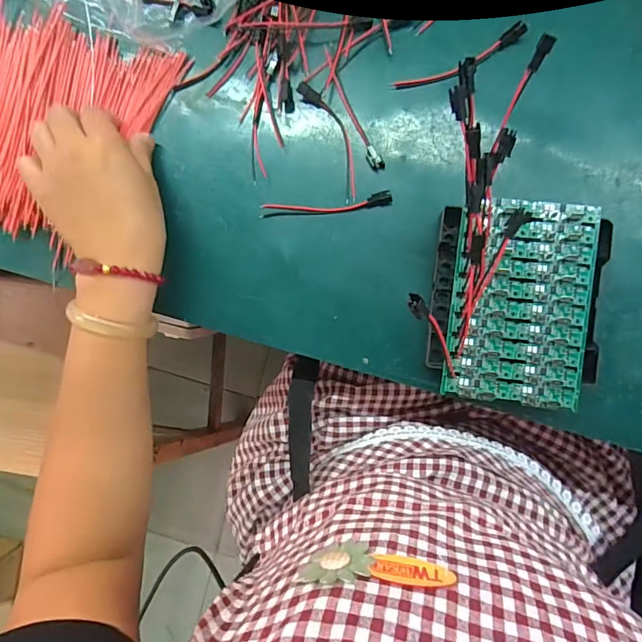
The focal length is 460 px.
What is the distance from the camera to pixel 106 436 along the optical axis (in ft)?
1.057

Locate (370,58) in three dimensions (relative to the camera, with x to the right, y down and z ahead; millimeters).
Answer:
(38, -200, 349)

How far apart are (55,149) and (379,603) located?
33.4 centimetres

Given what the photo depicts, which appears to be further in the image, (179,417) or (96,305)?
(179,417)

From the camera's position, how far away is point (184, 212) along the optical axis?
0.365 m

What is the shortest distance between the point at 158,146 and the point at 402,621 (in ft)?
1.177

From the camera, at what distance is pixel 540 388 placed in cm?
31.4

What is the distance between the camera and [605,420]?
333 mm

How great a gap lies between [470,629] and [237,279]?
0.264m

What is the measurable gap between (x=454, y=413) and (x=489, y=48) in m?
0.304

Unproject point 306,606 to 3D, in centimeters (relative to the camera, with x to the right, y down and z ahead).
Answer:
(-0.6, 12.6, 20.2)

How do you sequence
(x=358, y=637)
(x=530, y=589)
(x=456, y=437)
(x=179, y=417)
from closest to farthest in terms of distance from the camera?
(x=358, y=637) < (x=530, y=589) < (x=456, y=437) < (x=179, y=417)

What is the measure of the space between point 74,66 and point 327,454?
1.273 ft

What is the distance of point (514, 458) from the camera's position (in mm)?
397

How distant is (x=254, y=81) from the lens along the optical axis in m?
0.361

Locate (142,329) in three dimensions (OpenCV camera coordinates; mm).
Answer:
(-128, 6, 329)

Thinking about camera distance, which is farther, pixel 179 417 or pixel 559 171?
pixel 179 417

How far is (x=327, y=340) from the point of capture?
0.355m

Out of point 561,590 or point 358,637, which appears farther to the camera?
point 561,590

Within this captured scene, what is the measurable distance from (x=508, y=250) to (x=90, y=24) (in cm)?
36.4

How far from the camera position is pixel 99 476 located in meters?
0.318

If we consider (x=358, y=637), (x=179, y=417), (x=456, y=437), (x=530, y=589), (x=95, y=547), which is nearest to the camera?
(x=358, y=637)

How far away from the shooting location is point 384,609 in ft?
0.655
